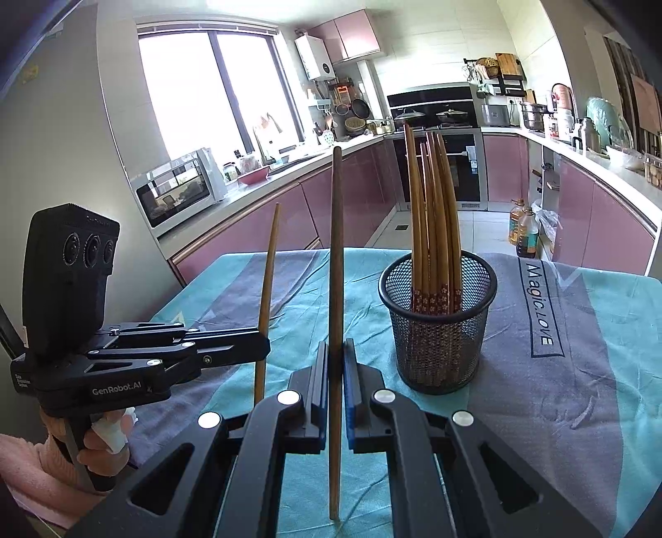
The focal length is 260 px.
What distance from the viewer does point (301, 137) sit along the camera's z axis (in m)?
2.179

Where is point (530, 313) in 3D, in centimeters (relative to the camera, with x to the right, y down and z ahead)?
(22.2, 3.0, 21.9)

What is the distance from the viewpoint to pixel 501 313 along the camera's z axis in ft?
0.777

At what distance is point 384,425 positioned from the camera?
0.234 feet

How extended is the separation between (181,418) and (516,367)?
14.58 inches

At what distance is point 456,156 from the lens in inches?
72.73

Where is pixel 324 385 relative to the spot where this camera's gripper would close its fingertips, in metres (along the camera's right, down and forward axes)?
(-0.004, 0.000, -0.039)

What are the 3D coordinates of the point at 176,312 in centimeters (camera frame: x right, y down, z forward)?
(-32.3, 5.4, 45.6)

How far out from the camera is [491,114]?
1521mm

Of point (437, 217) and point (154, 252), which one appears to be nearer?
point (437, 217)

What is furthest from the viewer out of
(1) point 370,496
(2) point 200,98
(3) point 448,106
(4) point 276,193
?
(3) point 448,106

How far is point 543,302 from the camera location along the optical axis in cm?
22.5

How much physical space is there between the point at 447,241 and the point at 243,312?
0.317 m

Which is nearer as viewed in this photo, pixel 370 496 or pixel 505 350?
pixel 370 496

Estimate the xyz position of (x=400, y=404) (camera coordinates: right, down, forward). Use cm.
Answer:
(2.2, 3.8, 7.5)

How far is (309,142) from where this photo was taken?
2152 millimetres

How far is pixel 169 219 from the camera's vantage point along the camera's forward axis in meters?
0.814

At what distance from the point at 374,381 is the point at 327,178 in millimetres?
1424

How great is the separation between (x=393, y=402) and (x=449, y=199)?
0.588 ft

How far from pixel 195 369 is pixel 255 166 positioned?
64.37 inches

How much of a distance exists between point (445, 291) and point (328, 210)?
1291 mm

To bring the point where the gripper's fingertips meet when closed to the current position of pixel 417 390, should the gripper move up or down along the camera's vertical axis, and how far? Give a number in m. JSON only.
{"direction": "down", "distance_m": 0.058}

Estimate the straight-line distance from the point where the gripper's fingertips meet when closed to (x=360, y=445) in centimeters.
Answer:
6.3

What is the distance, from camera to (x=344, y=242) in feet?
5.227

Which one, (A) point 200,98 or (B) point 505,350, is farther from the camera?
(A) point 200,98

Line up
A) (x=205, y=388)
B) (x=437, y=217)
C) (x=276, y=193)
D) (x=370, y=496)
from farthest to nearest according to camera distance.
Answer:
(x=276, y=193) > (x=205, y=388) > (x=437, y=217) > (x=370, y=496)

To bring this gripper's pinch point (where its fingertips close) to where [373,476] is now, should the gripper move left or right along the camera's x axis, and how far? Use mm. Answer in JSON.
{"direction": "right", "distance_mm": 31}
